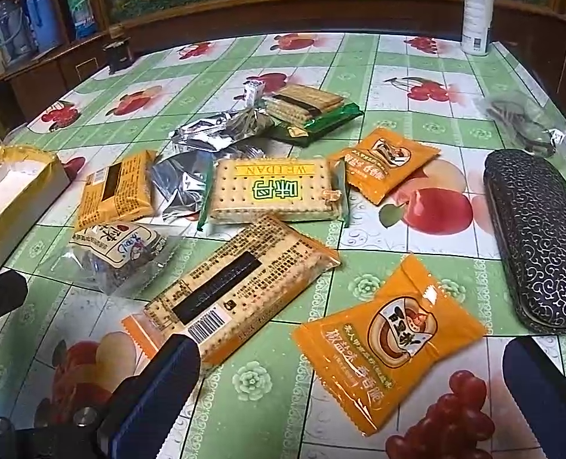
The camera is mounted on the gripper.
**Given the point at (494, 165) and the point at (492, 134), return the one farther from the camera.**
point at (492, 134)

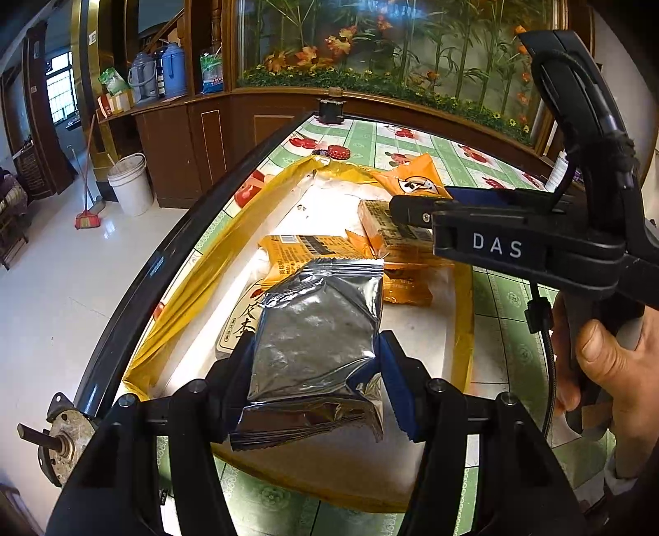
**Given the gold-rimmed tray @ (206, 278) and the point at (107, 265), return the one farther from the camera.**
point at (107, 265)

